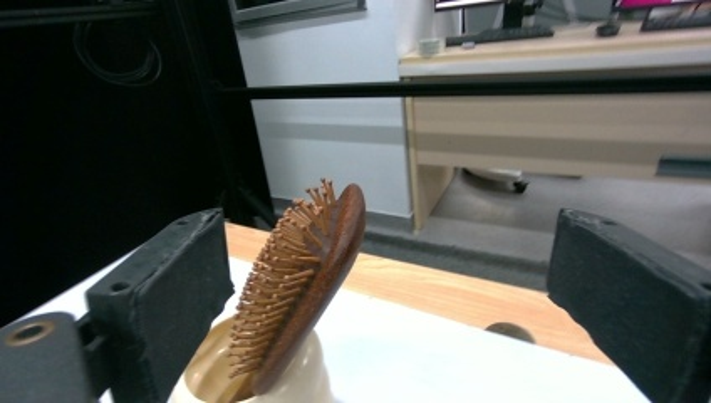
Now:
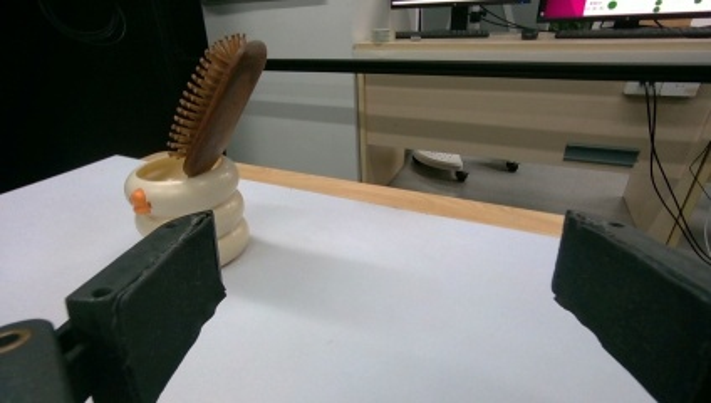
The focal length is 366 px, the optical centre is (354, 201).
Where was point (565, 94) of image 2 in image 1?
[660, 100]
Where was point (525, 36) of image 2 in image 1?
[602, 32]
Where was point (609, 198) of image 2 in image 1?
[704, 207]
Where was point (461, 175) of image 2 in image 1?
[520, 186]
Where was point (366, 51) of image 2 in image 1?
[413, 65]
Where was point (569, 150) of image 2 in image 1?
[664, 164]
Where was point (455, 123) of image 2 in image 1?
[519, 138]
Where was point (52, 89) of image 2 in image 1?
[95, 136]
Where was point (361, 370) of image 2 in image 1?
out of view
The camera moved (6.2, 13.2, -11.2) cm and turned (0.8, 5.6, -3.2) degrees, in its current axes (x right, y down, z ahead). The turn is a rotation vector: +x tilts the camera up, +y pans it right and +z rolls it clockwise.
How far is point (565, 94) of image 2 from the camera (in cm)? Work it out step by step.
Match in image 1: (660, 100)
Lens distortion: small
With the camera's turn undone = (660, 100) rotated by (-0.8, -5.6, 3.2) degrees = (607, 127)
Parallax in x = 607 - 565 = 42 px
Pixels from centre = 607 - 354 = 253 px
Depth = (focal length * move right - pixels from centre * move ahead) / parallax = (366 * 6.2 - 253 * (-11.2)) / 42 = (2269.2 - (-2833.6)) / 42 = 5102.8 / 42 = 121.5 cm
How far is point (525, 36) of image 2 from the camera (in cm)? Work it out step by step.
Match in image 1: (602, 32)
Lens distortion: small
With the camera's turn undone = (602, 32) rotated by (-0.8, -5.6, 3.2) degrees = (560, 60)
Parallax in x = 560 - 525 = 35 px
Pixels from centre = 560 - 354 = 206 px
Depth = (focal length * move right - pixels from centre * move ahead) / parallax = (366 * 6.2 - 206 * (-11.2)) / 35 = (2269.2 - (-2307.2)) / 35 = 4576.4 / 35 = 130.8 cm
